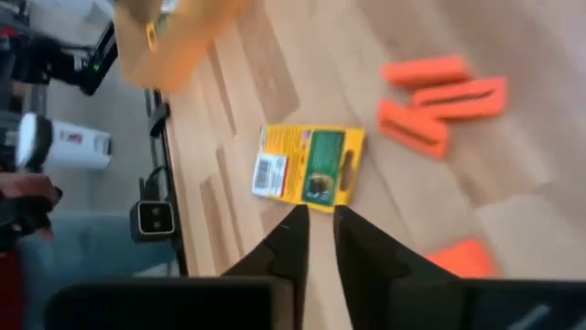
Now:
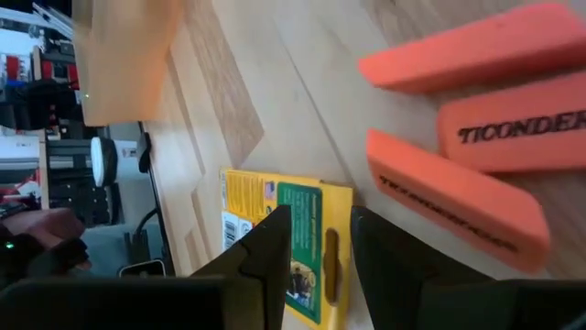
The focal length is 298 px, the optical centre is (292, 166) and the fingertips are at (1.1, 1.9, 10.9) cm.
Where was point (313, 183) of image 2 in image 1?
[340, 128]
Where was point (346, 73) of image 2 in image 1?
[365, 75]
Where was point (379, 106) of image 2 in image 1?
[384, 92]
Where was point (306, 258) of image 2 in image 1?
[327, 171]
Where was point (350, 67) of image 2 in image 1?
[367, 72]
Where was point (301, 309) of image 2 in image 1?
[320, 202]
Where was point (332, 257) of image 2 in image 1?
[348, 164]
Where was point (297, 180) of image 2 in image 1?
[328, 127]
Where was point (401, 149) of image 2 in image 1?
[396, 107]
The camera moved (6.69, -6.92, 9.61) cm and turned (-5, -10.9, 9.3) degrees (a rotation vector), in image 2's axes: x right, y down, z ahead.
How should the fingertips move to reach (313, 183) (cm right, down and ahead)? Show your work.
Same point in image 1: (340, 128)
Lens distortion: small
Without the rotation = (340, 128) rotated by (5, 10.9, -9.3) degrees = (392, 86)
Parallax in y = 86 − 183 = -97 px
Pixels from centre = 86 − 166 = -80 px
Depth = (focal length × move down − pixels from centre × move ahead) ÷ parallax = (298 × (-6.92) − (-80) × 9.61) ÷ (-97) = (-2062.16 − (-768.8)) ÷ (-97) = -1293.36 ÷ (-97) = 13.3 cm
Right of the camera = (x − centre x) × depth ÷ focal length = (313 − 292) × 13.3 ÷ 298 = 0.9 cm
Down from the camera = (y − centre y) × depth ÷ focal length = (183 − 166) × 13.3 ÷ 298 = 0.8 cm
Offset = (right, down, depth) − fingertips = (0.9, 0.8, 13.3) − (1.1, 1.9, 10.9) = (-0.2, -1.1, 2.4) cm
Between the fingers? no
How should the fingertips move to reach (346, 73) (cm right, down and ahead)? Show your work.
Same point in image 1: (365, 75)
Lens distortion: small
Without the rotation = (365, 75) rotated by (5, 10.9, -9.3) degrees = (412, 22)
Parallax in x = 412 − 346 = 66 px
Pixels from centre = 412 − 292 = 120 px
Depth = (focal length × move right − pixels from centre × move ahead) ÷ parallax = (298 × 6.69 − 120 × 9.61) ÷ 66 = (1993.62 − 1153.2) ÷ 66 = 840.42 ÷ 66 = 12.7 cm
Right of the camera = (x − centre x) × depth ÷ focal length = (346 − 292) × 12.7 ÷ 298 = 2.3 cm
Down from the camera = (y − centre y) × depth ÷ focal length = (73 − 166) × 12.7 ÷ 298 = -4.0 cm
Offset = (right, down, depth) − fingertips = (2.3, -4.0, 12.7) − (1.1, 1.9, 10.9) = (1.2, -5.9, 1.8) cm
Between the fingers? no
